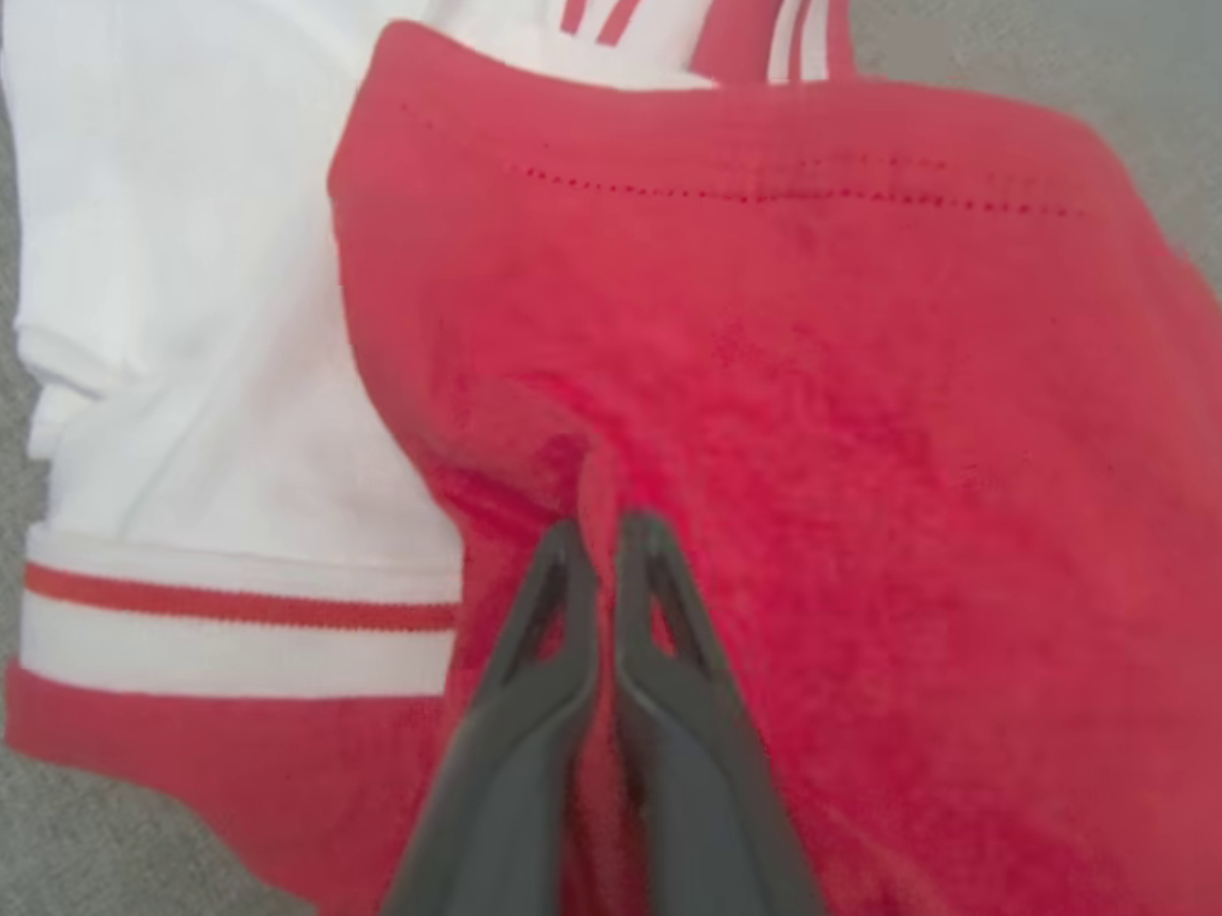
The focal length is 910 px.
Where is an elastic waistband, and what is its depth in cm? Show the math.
Location: (883, 142)
Opposite edges: (360, 88), (1128, 183)
Span in pixels = sqrt((1128 - 360)^2 + (183 - 88)^2) = 774 px
True span ≈ 11.4 cm
Distance from the camera = focal length * true span / span in pixels = 910 * 11.4 / 774 = 13.4 cm
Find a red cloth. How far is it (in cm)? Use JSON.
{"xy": [810, 317], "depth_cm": 12.7}
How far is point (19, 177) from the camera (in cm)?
15.4
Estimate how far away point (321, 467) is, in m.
0.125
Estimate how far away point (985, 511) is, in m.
0.117
